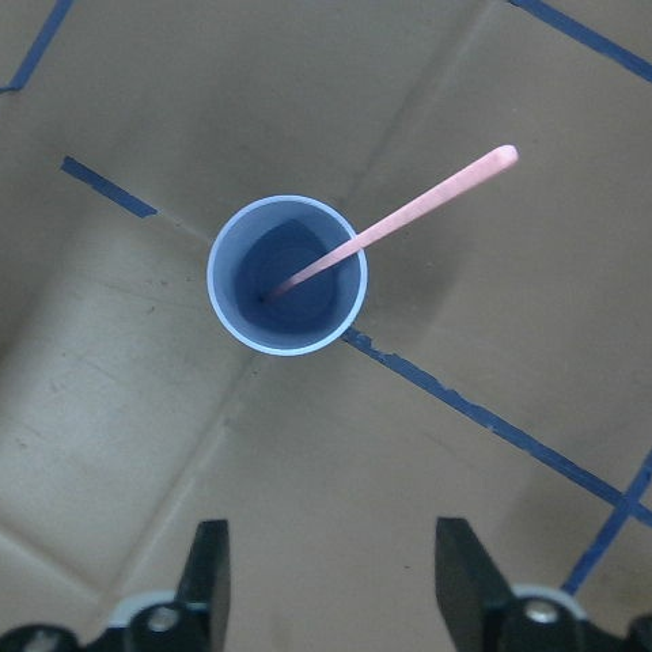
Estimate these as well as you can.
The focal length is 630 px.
In the eye-in-hand camera, the up/down gap between the gripper's aim and the pale pink chopstick at column 501, row 159 is 11 centimeters up.
The side offset from the fingertips to the pale pink chopstick at column 501, row 159 works out to 6 centimeters to the right.
Depth-wise, along the approach, the pale pink chopstick at column 501, row 159 lies in front of the fingers by 6 centimeters.
